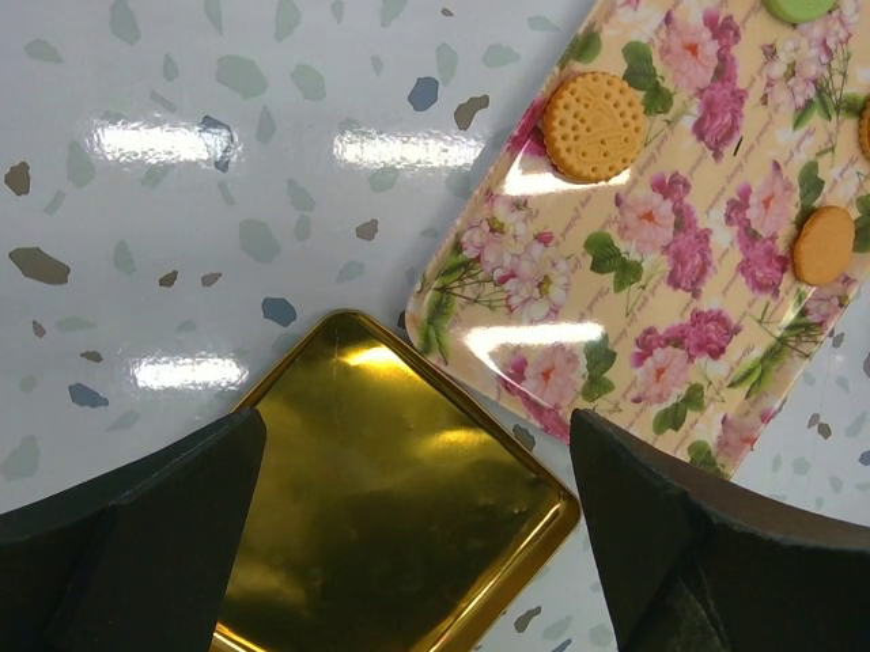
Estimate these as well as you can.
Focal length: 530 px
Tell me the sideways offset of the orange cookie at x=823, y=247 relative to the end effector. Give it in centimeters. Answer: right: 21.5 centimeters
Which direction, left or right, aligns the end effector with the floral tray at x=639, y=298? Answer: right
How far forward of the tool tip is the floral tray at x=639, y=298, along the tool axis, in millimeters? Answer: approximately 111 millimeters
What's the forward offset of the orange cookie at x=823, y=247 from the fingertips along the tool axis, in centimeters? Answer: approximately 14.1 centimeters
